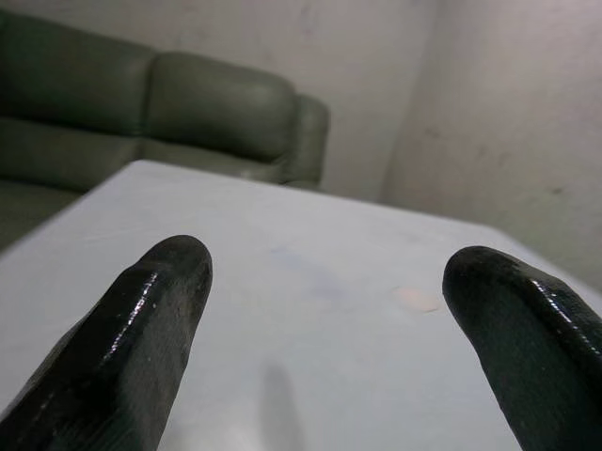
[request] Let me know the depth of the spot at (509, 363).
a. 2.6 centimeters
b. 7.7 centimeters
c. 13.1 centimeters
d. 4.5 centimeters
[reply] b
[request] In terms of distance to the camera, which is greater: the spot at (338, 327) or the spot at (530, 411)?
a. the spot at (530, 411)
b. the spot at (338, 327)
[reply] b
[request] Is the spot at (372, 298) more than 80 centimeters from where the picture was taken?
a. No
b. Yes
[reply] a
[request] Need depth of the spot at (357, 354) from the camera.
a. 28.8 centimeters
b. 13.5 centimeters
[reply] a
